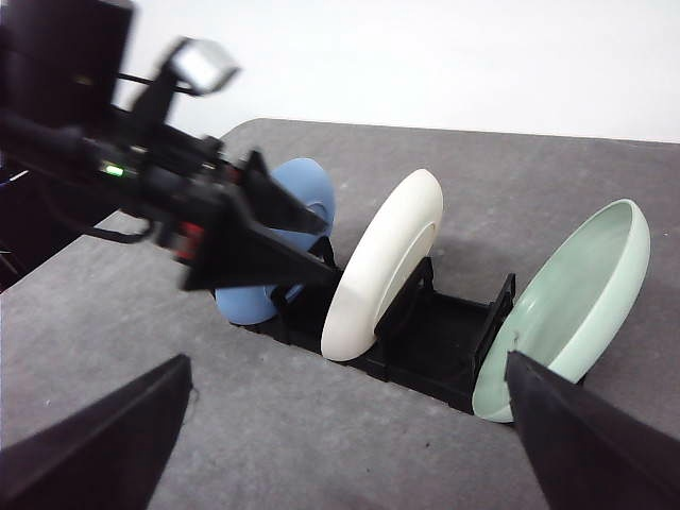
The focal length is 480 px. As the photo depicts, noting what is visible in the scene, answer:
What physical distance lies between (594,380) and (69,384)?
1.936 feet

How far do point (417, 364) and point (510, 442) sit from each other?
112mm

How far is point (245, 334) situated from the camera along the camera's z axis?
0.59m

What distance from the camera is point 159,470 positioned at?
106 millimetres

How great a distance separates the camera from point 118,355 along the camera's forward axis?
0.62m

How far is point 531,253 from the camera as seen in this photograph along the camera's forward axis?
564 millimetres

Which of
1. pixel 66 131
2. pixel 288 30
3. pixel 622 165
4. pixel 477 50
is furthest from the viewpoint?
pixel 288 30

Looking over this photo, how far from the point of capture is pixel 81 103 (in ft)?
0.89

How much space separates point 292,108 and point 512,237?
0.62m

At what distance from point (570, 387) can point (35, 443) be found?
102 millimetres

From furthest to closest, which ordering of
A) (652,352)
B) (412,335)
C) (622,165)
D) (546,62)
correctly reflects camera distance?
1. (546,62)
2. (622,165)
3. (412,335)
4. (652,352)

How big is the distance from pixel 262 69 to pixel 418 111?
362mm

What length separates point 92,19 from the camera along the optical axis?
0.25m

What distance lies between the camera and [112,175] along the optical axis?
0.913 ft

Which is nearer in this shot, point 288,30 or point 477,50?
point 477,50

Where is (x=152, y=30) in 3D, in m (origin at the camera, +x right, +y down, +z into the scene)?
(-0.451, -0.512, 1.108)

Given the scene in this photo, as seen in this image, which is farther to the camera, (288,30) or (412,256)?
(288,30)

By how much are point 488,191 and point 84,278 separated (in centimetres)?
64.2

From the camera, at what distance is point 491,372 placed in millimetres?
430

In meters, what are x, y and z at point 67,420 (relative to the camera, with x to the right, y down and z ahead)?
(-0.052, 0.031, 0.089)

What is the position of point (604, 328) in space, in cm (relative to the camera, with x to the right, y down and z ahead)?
(14.9, 4.4, 28.3)

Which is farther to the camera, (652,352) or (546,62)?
(546,62)

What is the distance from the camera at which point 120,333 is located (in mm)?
651
